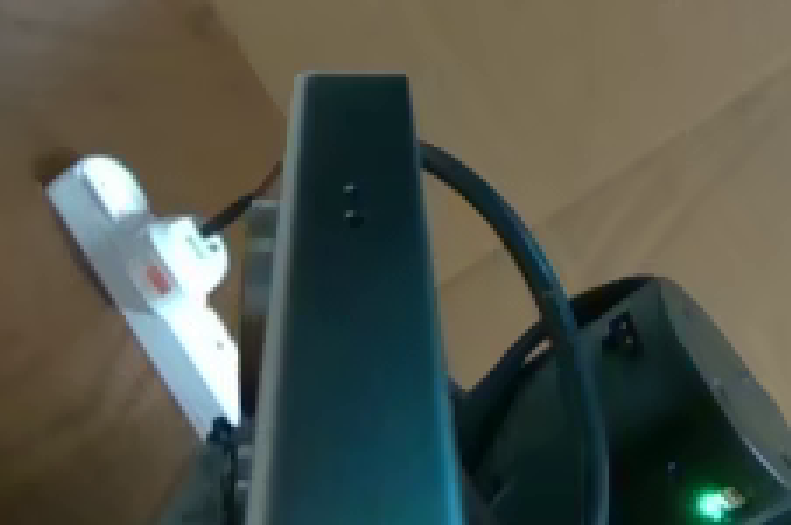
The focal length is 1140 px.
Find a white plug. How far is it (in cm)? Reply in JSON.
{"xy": [159, 264], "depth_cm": 65.0}
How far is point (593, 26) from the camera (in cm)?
98.9
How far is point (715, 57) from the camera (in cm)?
95.5
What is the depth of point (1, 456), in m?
0.519
